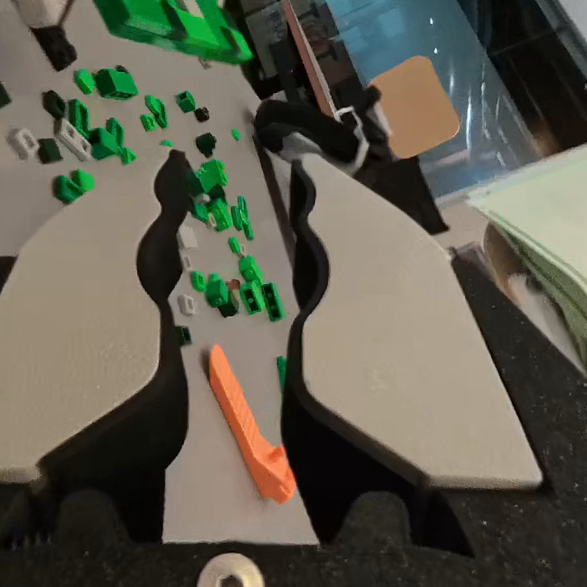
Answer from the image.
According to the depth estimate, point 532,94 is one hundred sixty inches from the camera.
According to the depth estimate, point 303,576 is two inches from the camera.
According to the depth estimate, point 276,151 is twenty inches from the camera.
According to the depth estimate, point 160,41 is five inches from the camera.
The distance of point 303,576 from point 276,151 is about nineteen inches.
